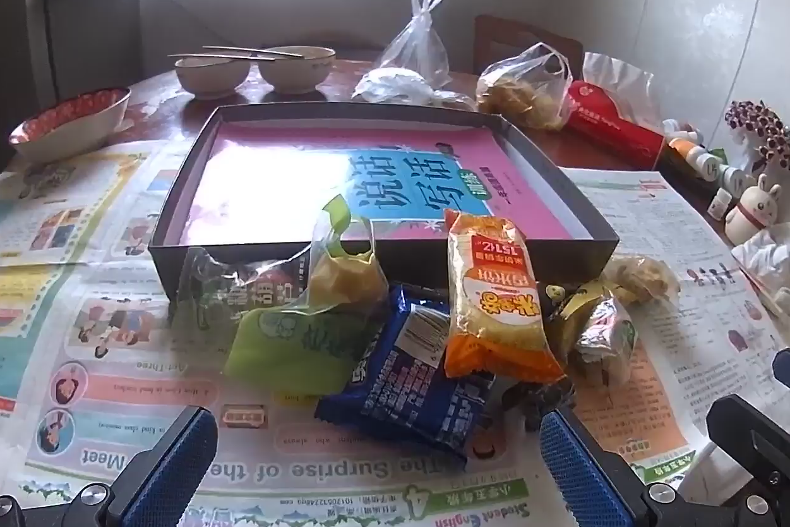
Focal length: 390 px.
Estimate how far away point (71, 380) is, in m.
0.16
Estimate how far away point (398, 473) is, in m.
0.16
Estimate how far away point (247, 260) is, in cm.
18.6
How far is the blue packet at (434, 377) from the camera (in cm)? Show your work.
Physical size: about 5.6 cm
Edges: (365, 352), (487, 396)
Size in the image = sqrt((487 - 365)^2 + (396 - 352)^2) = 130 px
Depth = focal length * physical size / size in the image = 390 * 5.6 / 130 = 16.8 cm
